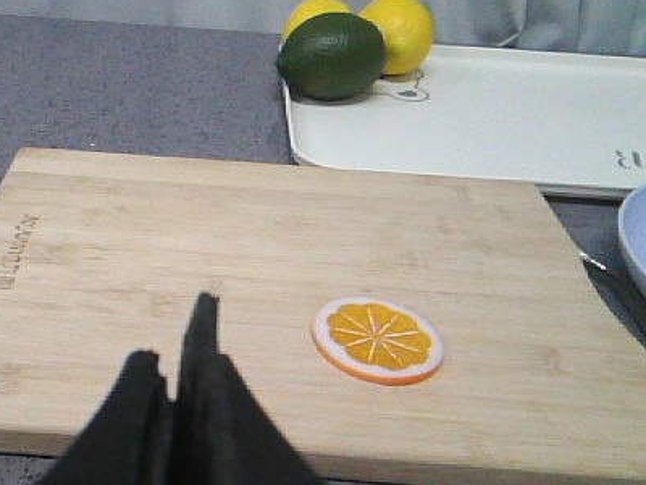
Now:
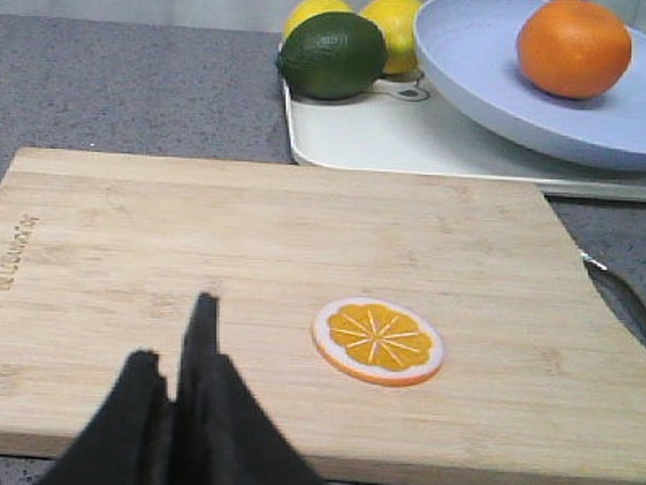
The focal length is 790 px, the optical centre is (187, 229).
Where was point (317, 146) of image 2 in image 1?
[317, 146]
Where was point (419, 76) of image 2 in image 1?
[418, 77]
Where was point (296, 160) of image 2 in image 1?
[296, 161]
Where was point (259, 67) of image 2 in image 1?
[259, 67]
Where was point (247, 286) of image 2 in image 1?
[248, 286]
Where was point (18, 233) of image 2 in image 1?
[19, 233]
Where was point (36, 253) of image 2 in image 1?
[37, 252]
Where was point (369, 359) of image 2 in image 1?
[368, 358]
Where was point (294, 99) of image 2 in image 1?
[294, 99]
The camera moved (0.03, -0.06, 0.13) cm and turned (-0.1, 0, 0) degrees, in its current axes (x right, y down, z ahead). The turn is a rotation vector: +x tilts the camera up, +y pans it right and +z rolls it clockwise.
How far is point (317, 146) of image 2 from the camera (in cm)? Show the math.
In image 1: (317, 146)
Lens distortion: small
Without the rotation = (317, 146) rotated by (0.1, 0, 0) degrees = (317, 145)
Shift in y = 145 - 146 = -1 px, too small to triangulate
Estimated depth ≈ 56.6 cm
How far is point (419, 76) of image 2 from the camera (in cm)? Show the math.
In image 1: (418, 77)
Lens distortion: small
Without the rotation = (418, 77) rotated by (0.1, 0, 0) degrees = (418, 76)
Shift in x = 418 - 419 = -1 px, too small to triangulate
Estimated depth ≈ 69.1 cm
